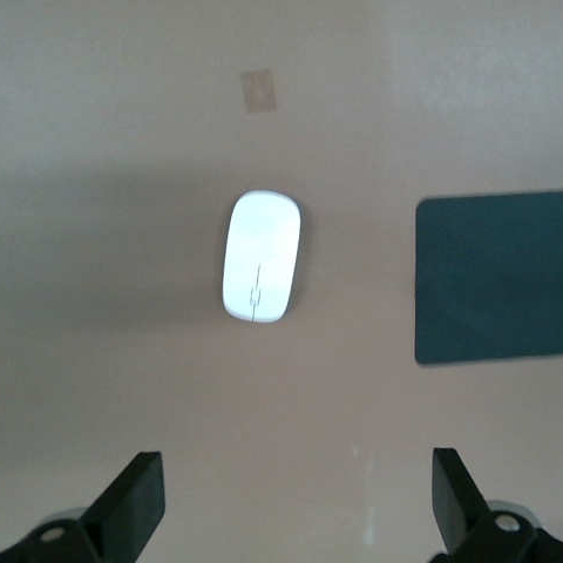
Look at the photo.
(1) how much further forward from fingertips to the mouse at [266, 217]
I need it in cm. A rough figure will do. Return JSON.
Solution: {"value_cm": 22}
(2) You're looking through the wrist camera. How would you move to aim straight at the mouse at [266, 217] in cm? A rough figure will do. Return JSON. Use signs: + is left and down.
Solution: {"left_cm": 4, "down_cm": -10}
